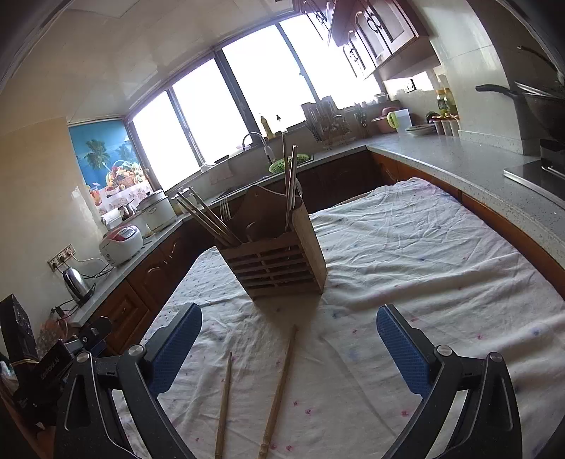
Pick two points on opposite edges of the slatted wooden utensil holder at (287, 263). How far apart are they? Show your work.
Physical size: about 18.5 cm
Edges: (247, 191), (286, 294)
Apparent size = sqrt((286 - 247)^2 + (294 - 191)^2) = 110 px
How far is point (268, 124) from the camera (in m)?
1.666
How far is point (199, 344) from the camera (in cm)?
33.4
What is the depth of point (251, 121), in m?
1.823
